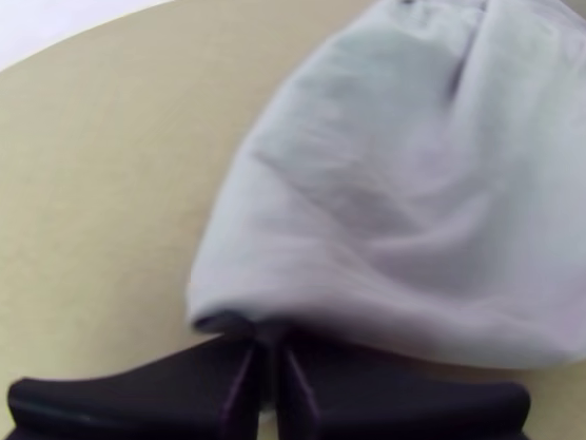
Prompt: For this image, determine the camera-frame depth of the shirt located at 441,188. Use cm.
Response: about 14.9 cm

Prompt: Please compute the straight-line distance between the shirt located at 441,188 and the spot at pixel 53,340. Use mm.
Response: about 172 mm

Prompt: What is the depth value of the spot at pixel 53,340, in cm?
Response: about 11.4 cm

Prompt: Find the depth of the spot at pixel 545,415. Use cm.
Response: about 9.7 cm

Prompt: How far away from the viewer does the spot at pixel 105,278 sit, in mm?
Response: about 132 mm

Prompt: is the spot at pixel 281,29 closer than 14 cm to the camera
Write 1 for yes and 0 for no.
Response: 0

